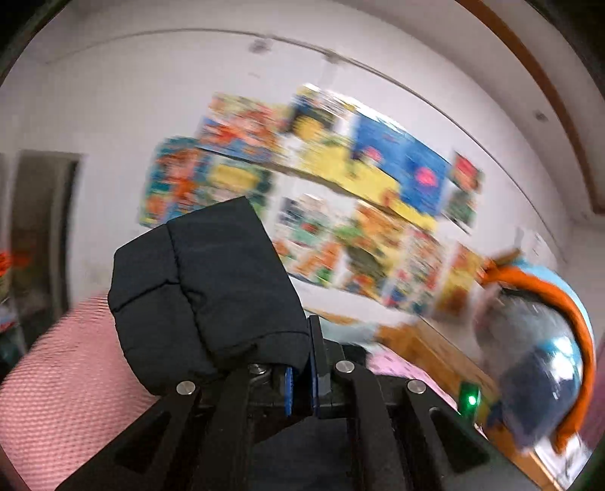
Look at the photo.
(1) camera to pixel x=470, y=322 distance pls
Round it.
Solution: 1.08 meters
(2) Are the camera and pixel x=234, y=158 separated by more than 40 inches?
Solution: nope
